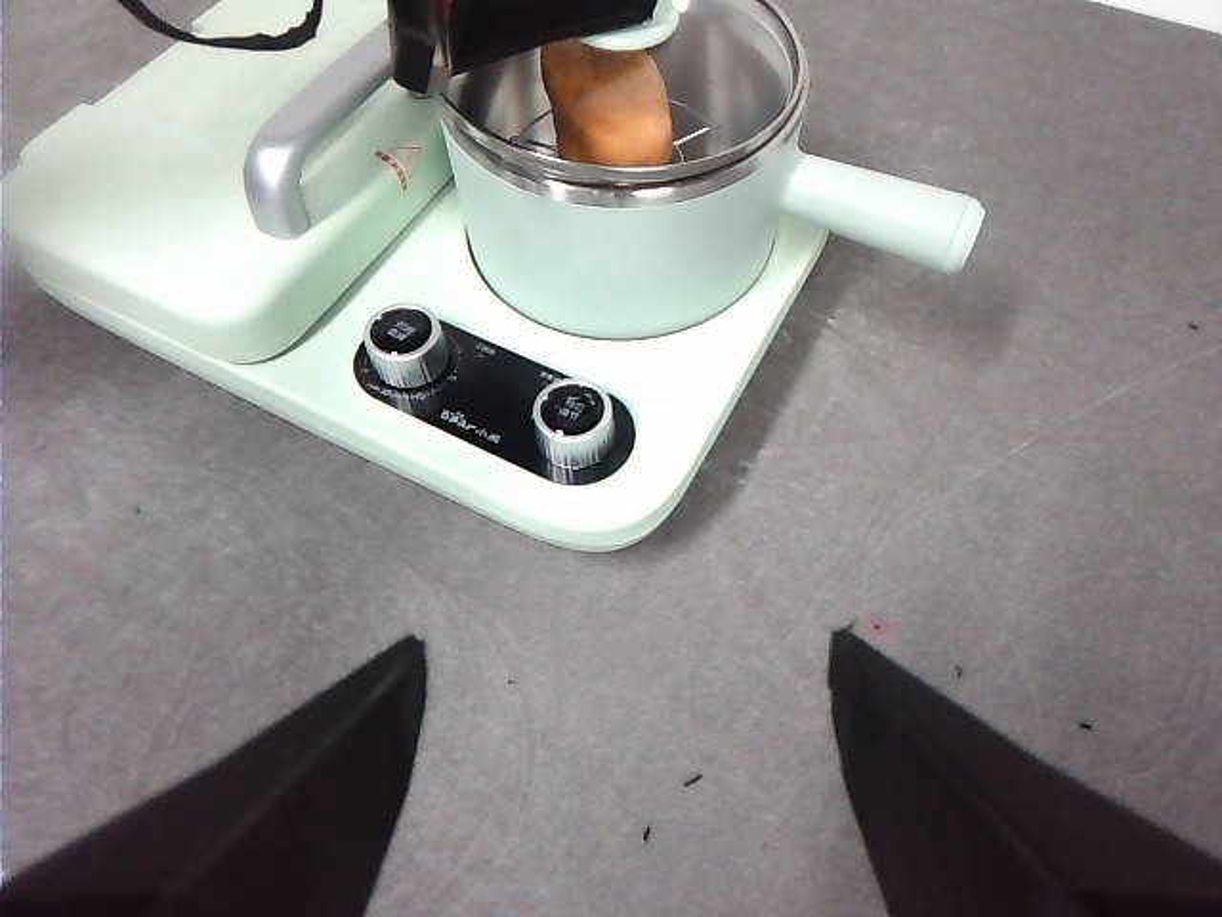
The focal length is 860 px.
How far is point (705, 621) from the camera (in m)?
0.382
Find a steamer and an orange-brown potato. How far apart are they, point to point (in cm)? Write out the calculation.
Steamer: at (631, 224), depth ≈ 33.5 cm
Orange-brown potato: at (606, 102), depth ≈ 35.1 cm
Offset across the image ≈ 5.5 cm
Depth offset = 35.1 − 33.5 = 1.6 cm
Total distance = √(offset across the image² + depth offset²) = √(5.5² + 1.6²) = 5.7 cm
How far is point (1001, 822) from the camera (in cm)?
7.6
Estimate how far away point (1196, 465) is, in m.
0.423
